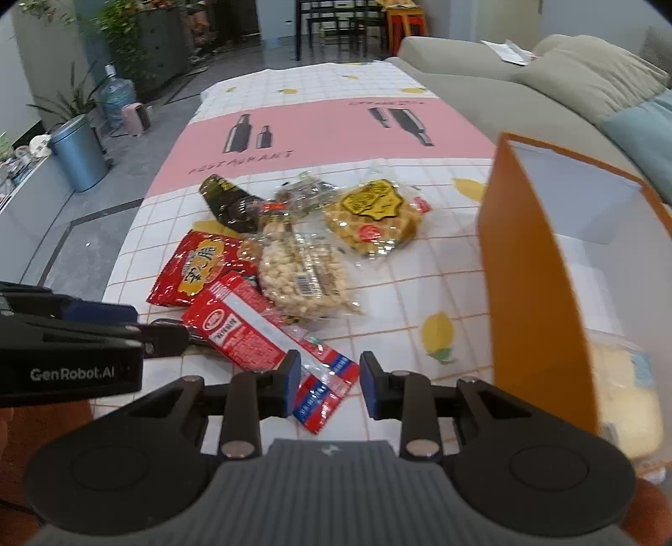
A straight line from the tabletop at 399,273 to the red striped packet at 269,336 would be thirteen centimetres long.
In camera coordinates, the orange box at 534,294 has a depth of seventeen centimetres.
Comparing how far the tabletop at 399,273 and the red striped packet at 269,336 are from the camera, the farther is the tabletop.
The additional distance from the camera to point 191,64, beyond point 220,74, is forty-two centimetres.
Along the camera's viewing axis, point 251,64 is two hundred sixty-five centimetres out.
